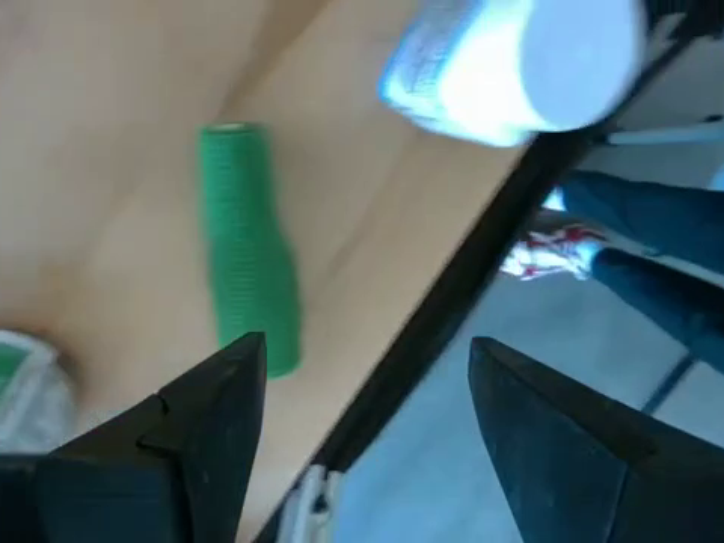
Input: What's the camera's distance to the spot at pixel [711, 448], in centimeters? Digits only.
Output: 6.5
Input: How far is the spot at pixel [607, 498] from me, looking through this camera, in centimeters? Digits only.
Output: 6.5
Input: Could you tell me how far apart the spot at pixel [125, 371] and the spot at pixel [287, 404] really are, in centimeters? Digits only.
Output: 7.7
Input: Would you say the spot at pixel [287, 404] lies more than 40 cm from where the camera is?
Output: no
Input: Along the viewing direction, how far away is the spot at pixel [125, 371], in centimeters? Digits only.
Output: 20.7
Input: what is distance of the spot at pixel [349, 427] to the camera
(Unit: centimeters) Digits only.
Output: 25.6
